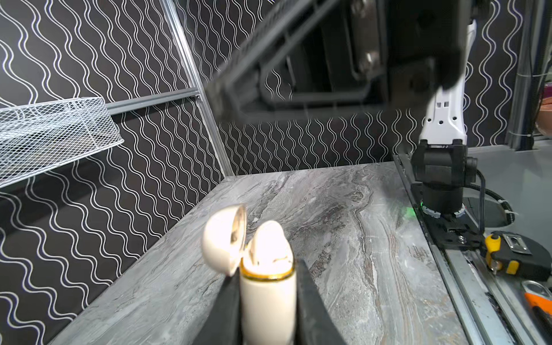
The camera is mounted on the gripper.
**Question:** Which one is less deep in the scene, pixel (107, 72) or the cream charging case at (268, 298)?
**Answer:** the cream charging case at (268, 298)

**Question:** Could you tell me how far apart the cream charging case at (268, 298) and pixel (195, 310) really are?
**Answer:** 407 millimetres

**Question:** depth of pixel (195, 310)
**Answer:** 371 millimetres

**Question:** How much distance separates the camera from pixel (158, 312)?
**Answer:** 388 millimetres

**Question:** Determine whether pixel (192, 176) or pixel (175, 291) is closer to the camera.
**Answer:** pixel (175, 291)

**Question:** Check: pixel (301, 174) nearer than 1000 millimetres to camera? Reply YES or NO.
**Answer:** YES

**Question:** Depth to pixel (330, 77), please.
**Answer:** 99 millimetres

